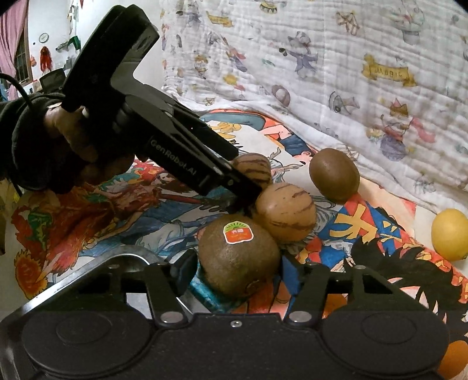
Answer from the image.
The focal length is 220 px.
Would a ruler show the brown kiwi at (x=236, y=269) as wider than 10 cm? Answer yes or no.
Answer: no
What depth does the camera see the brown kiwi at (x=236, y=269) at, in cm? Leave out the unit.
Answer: 11.7
